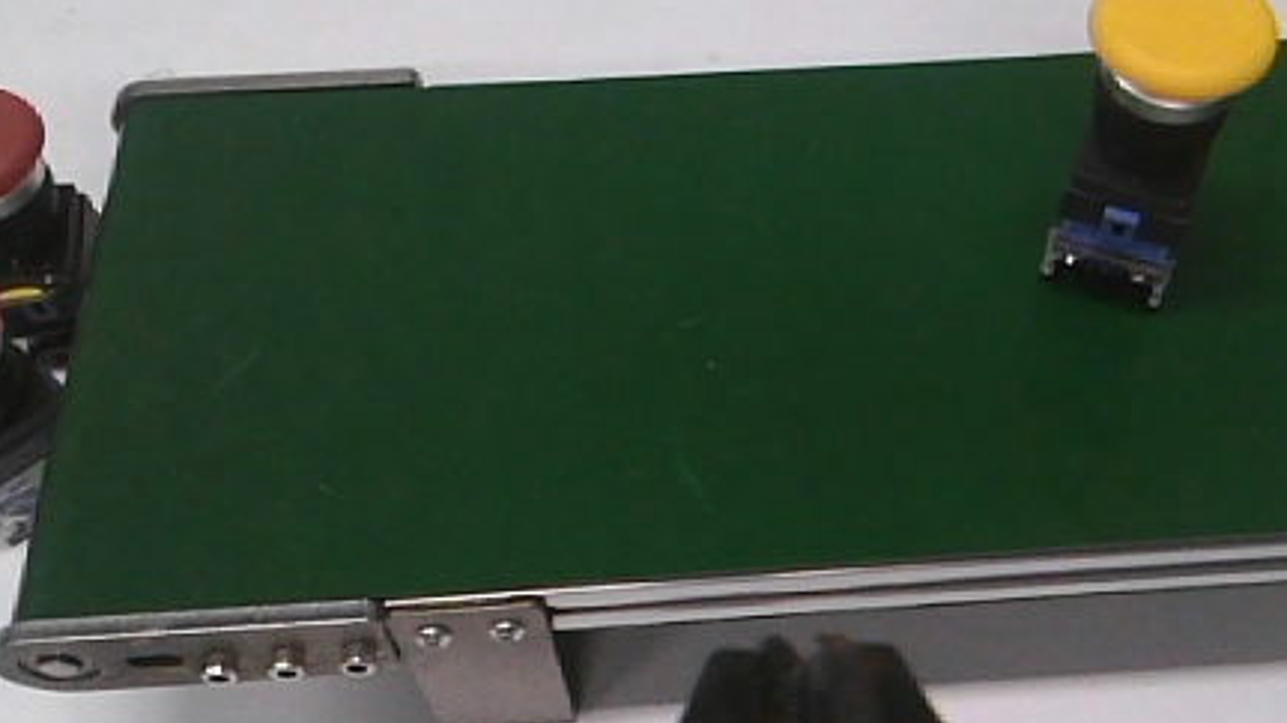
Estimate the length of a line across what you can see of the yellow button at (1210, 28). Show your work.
True size ≈ 3.7 cm
Edges: (1091, 28), (1276, 28)
Size in the image = 1276 − 1091 = 185 px
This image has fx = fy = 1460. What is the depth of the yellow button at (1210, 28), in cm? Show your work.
Depth = focal length × true size ÷ size in the image = 1460 × 3.7 ÷ 185 = 29.2 cm
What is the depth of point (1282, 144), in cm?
37.9
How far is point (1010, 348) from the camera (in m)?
0.344
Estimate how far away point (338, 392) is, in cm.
33.5
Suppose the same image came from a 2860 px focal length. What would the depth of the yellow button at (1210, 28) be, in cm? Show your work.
Depth = focal length × true size ÷ size in the image = 2860 × 3.7 ÷ 185 = 57.2 cm
